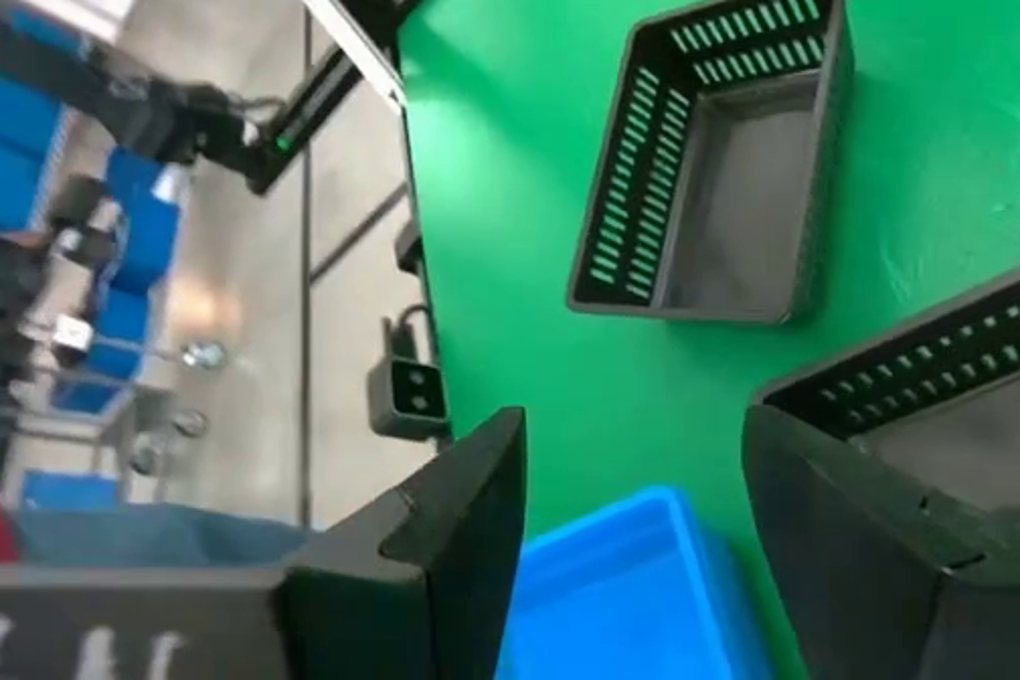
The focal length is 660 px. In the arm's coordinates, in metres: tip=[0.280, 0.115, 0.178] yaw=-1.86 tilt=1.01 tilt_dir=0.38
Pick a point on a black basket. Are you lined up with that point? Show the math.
Black basket: at (711, 185)
Going straight down, the gripper lands at: (965, 507)
Offset right in the picture ~ -0.086 m
Offset up in the picture ~ 0.167 m
Picture right, in the arm's axes = (cos(yaw), sin(yaw)) = (cos(-1.86), sin(-1.86)) = (-0.285, -0.958)
Picture up, in the arm's axes = (-sin(yaw), cos(yaw)) = (0.958, -0.285)
Move = offset right * picture right + offset up * picture up = -0.086 * (-0.285, -0.958) + 0.167 * (0.958, -0.285) = (0.184, 0.035) m
Target = tip + move = (0.280, 0.115) + (0.184, 0.035) = (0.464, 0.150) m
Distance to move = sqrt(0.184**2 + 0.035**2) = 0.187 m
Lined up (within 0.02 m)? 0.187 >= 0.02, so no
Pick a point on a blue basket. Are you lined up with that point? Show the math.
Blue basket: at (630, 606)
Going straight down, the gripper lands at: (965, 507)
Offset right in the picture ~ -0.143 m
Offset up in the picture ~ -0.035 m
Picture right, in the arm's axes = (cos(yaw), sin(yaw)) = (cos(-1.86), sin(-1.86)) = (-0.285, -0.958)
Picture up, in the arm's axes = (-sin(yaw), cos(yaw)) = (0.958, -0.285)
Move = offset right * picture right + offset up * picture up = -0.143 * (-0.285, -0.958) + (-0.035) * (0.958, -0.285) = (0.007, 0.147) m
Target = tip + move = (0.280, 0.115) + (0.007, 0.147) = (0.287, 0.262) m
Distance to move = sqrt(0.007**2 + 0.147**2) = 0.147 m
Lined up (within 0.02 m)? 0.147 >= 0.02, so no
